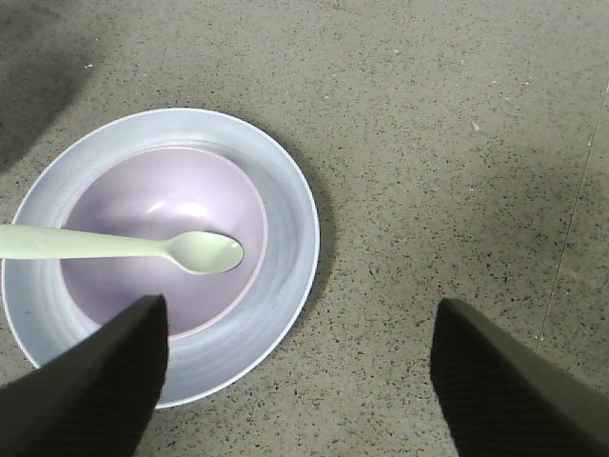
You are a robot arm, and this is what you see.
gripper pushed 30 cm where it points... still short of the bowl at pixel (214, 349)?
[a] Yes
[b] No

b

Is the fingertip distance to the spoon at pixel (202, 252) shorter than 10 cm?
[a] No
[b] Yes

a

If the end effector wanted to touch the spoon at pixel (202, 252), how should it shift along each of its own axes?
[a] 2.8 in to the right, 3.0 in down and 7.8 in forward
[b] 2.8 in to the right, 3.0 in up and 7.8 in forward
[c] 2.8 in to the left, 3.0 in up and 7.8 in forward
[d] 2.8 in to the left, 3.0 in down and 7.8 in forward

d

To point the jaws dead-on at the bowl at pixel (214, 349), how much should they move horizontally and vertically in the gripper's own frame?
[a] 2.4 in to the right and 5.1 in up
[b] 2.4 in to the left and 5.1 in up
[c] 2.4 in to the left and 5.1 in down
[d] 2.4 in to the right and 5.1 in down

c

